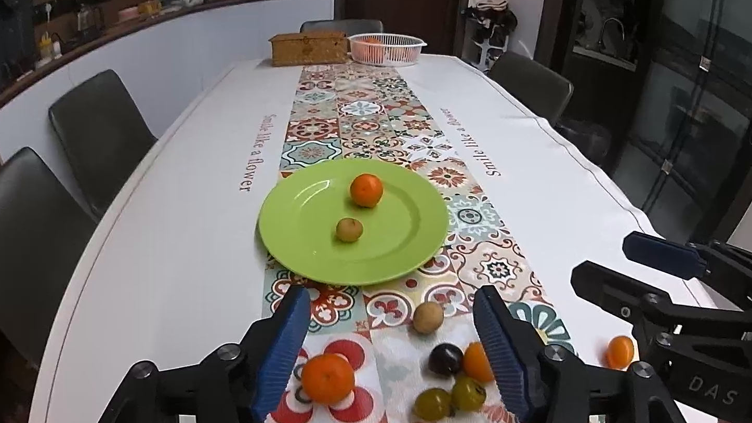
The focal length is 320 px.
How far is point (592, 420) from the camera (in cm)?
19.5
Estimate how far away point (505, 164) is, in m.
0.516
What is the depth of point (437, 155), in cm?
52.5
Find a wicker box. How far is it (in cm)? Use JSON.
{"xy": [307, 46], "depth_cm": 92.3}
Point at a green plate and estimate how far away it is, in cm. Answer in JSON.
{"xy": [405, 229], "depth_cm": 36.9}
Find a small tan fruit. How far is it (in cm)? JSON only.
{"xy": [428, 316], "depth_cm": 26.3}
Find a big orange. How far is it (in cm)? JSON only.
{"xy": [327, 377], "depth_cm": 20.5}
